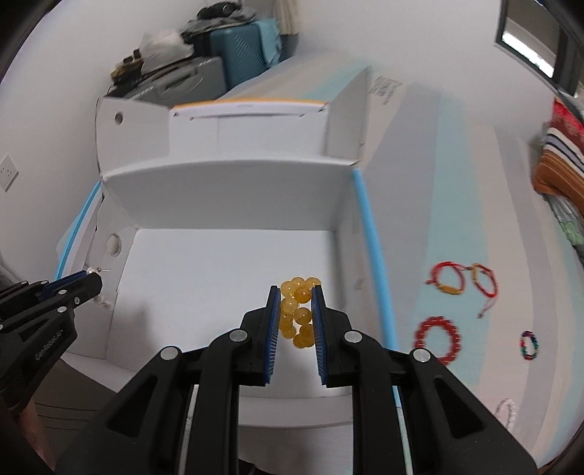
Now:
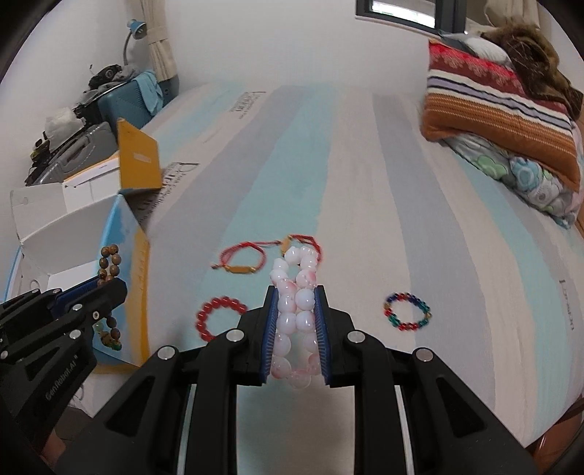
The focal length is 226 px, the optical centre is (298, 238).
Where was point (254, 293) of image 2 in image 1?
[462, 317]
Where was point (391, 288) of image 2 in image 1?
[524, 326]
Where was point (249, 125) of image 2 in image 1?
[399, 118]
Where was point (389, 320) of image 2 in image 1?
[521, 350]
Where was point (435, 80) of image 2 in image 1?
[554, 139]
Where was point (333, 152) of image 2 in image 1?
[482, 182]
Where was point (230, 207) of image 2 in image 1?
[424, 215]
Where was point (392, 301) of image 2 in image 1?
[524, 337]
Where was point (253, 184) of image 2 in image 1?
[434, 194]
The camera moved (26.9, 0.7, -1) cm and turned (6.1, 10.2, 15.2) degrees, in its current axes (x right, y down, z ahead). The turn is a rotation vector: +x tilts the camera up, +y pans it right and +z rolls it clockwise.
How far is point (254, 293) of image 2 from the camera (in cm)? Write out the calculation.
Same point in image 1: (462, 317)
Lens distortion: too large to triangulate
Depth ≈ 28.9 cm
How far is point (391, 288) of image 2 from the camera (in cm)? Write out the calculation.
Same point in image 1: (524, 326)
Lens distortion: too large to triangulate
Depth ≈ 29.3 cm
